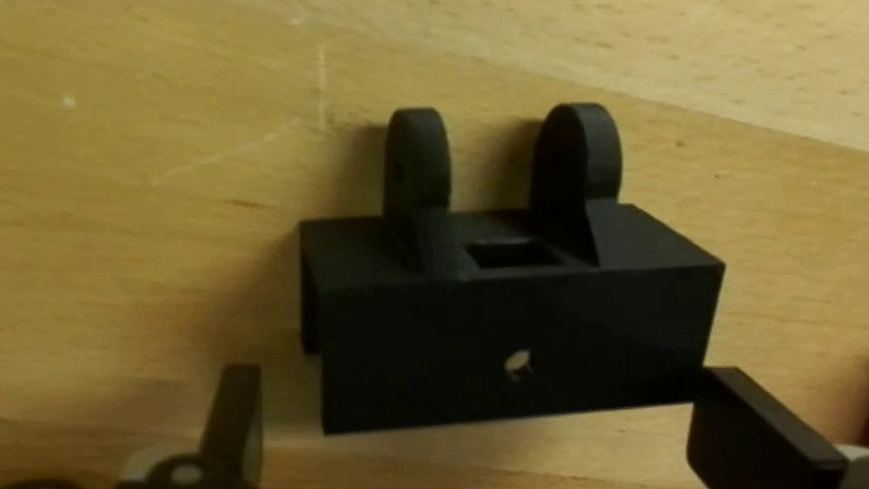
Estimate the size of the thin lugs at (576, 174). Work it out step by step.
True size ~ 2.3 cm
Edges: (573, 225), (582, 103)
Size in pixels = sqrt((582 - 573)**2 + (225 - 103)**2) = 122 px
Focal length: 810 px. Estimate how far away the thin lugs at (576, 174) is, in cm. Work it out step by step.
Depth = focal length * true size / size in pixels = 810 * 2.3 / 122 = 15.3 cm
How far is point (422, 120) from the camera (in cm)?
14.8
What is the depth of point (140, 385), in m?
0.178
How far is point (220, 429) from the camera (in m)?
0.130
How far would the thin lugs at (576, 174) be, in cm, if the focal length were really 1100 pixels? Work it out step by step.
Depth = focal length * true size / size in pixels = 1100 * 2.3 / 122 = 20.7 cm
